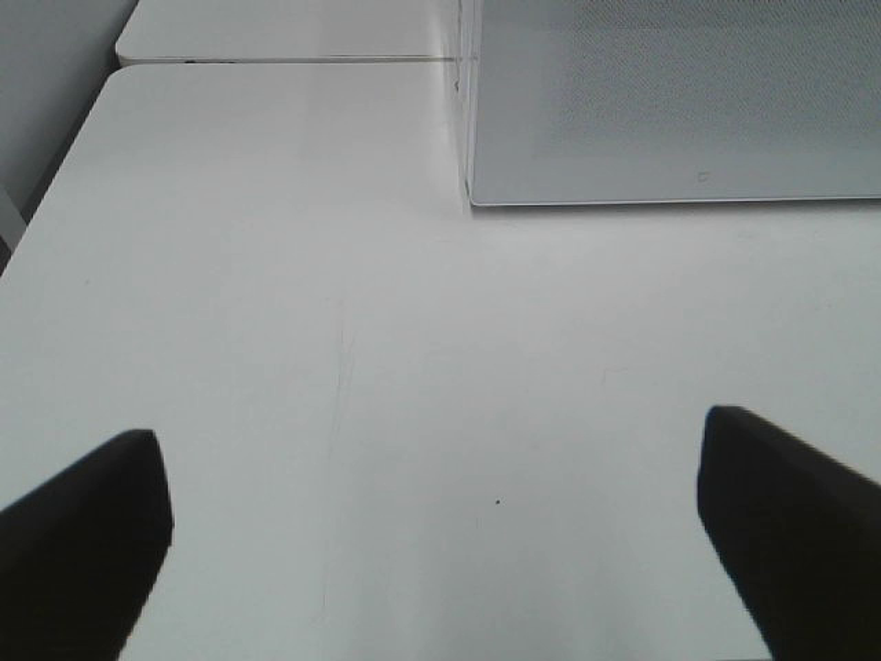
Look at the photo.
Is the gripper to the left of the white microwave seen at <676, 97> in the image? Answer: yep
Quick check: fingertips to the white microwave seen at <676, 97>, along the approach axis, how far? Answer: The along-axis distance from the fingertips to the white microwave seen at <676, 97> works out to 38 cm.
